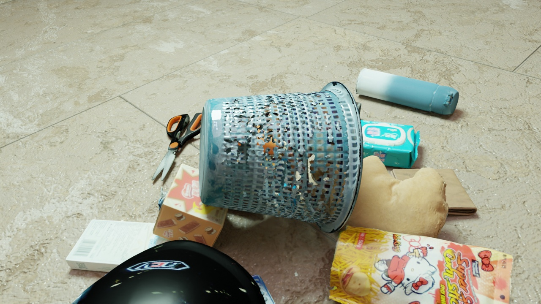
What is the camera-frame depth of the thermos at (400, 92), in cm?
88.4
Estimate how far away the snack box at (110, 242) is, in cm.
61.5
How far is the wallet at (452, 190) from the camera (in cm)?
65.7
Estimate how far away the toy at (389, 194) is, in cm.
60.6
